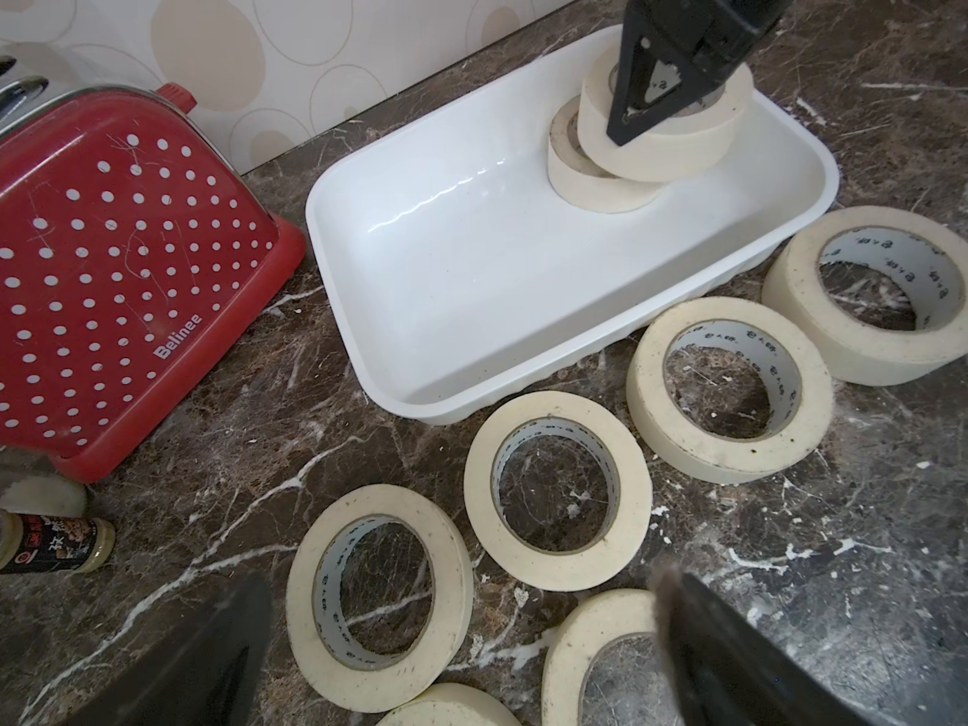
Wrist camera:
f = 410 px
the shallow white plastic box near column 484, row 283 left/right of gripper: right
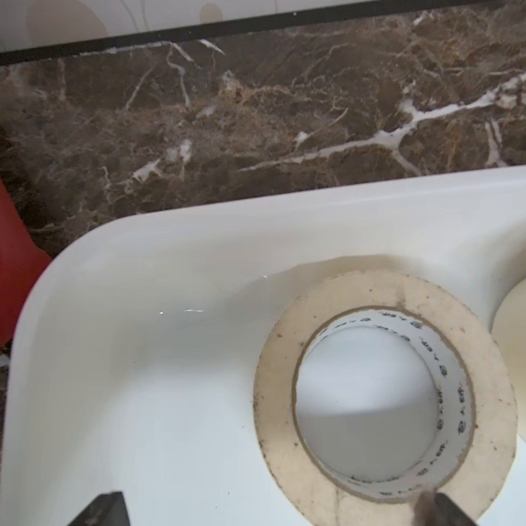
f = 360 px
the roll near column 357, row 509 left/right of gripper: right
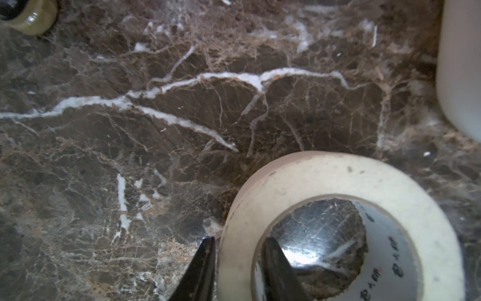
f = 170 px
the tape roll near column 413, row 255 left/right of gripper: right
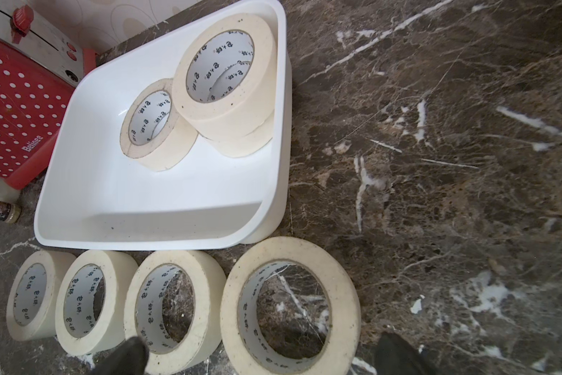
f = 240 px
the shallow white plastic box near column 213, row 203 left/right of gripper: left
